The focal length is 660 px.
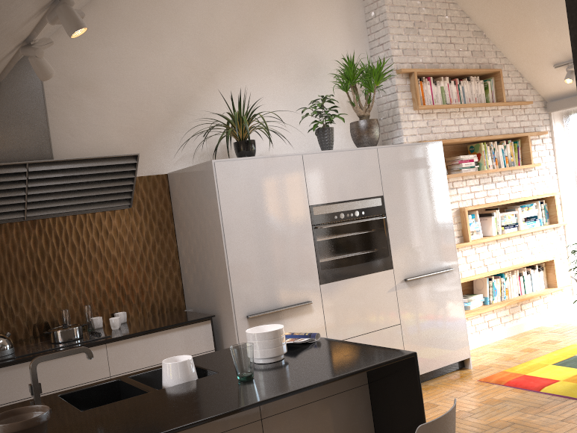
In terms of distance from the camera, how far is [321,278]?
496cm

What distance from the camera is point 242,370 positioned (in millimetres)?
2759

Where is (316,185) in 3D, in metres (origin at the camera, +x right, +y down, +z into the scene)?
(0.21, -0.23, 4.99)

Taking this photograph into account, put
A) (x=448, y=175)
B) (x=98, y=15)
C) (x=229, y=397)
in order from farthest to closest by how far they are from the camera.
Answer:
1. (x=448, y=175)
2. (x=98, y=15)
3. (x=229, y=397)

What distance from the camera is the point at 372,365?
2743 mm

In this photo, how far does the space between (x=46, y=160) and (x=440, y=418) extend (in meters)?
3.17

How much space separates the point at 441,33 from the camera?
6.56m

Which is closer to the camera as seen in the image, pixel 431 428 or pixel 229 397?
pixel 431 428

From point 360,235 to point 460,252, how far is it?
68.8 inches

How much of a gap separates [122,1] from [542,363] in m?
4.51

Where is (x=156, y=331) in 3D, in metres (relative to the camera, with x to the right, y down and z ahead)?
(-0.89, 0.77, 4.42)

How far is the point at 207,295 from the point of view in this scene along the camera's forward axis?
4.84 metres

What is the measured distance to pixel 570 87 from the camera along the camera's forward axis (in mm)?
7066

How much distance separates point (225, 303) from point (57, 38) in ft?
7.45

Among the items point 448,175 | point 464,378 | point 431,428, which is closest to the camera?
point 431,428

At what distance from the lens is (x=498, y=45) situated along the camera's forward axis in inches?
275

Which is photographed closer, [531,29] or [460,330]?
[460,330]

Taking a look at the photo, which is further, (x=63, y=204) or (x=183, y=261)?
(x=183, y=261)

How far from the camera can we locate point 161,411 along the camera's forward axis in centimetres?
247

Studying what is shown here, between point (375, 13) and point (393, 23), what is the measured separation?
0.21 m

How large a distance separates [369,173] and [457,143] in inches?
75.0

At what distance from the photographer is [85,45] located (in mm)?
4878

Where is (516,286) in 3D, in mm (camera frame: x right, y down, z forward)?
(2403, 734, 7013)
